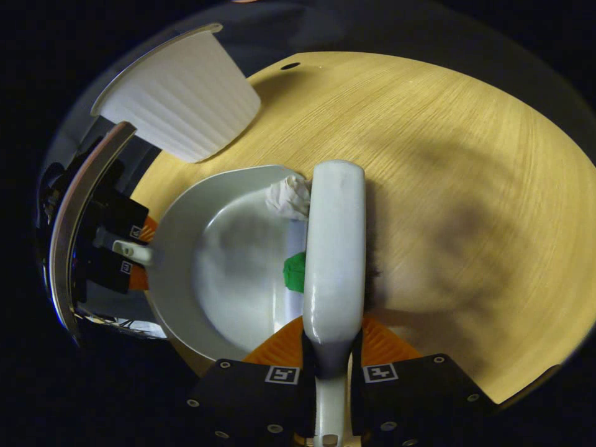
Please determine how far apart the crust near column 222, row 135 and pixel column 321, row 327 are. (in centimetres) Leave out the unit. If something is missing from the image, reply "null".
null
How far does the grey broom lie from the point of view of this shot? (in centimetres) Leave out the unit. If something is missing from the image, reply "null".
11.4
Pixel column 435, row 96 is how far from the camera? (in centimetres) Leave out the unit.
17.8
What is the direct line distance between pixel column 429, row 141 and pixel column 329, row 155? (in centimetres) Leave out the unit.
11.5
